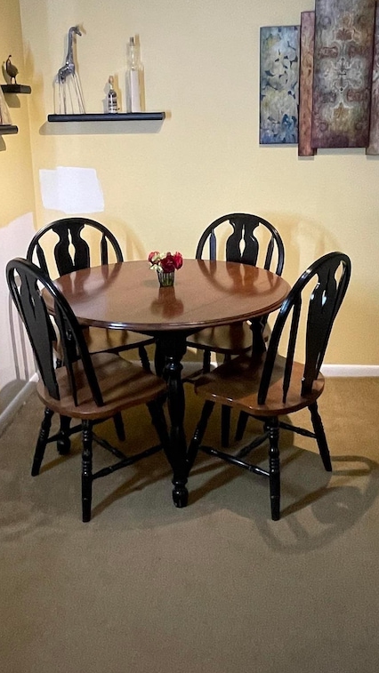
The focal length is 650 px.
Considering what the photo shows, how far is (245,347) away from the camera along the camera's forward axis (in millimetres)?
2760

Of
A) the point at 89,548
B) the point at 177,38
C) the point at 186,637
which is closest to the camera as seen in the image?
the point at 186,637

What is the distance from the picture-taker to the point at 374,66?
3118 millimetres

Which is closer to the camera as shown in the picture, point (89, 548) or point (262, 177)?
point (89, 548)

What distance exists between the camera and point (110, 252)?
356 cm

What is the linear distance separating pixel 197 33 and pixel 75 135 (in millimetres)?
821

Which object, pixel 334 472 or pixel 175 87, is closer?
pixel 334 472

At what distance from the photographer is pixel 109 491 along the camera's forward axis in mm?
2609

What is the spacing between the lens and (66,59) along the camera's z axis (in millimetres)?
3235

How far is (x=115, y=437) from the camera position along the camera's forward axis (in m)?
2.99

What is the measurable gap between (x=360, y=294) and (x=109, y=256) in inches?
54.0

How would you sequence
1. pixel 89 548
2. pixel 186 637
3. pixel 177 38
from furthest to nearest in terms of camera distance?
1. pixel 177 38
2. pixel 89 548
3. pixel 186 637

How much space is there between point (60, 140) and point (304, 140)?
1281mm

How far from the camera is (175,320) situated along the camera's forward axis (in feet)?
7.36

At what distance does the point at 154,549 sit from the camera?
2.28 m

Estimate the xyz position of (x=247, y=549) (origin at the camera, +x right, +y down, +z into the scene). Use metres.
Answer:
(0.20, 0.71, 2.27)

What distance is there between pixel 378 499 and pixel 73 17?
2662mm

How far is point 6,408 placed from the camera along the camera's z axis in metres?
3.20

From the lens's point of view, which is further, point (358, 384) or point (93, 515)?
point (358, 384)

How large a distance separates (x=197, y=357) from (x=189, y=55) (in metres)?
1.64

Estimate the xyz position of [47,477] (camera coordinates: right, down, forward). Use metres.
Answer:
(-0.57, 0.57, 2.70)

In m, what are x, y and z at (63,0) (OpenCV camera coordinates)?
(-0.64, -1.70, 3.17)

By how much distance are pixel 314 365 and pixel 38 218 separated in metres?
1.88
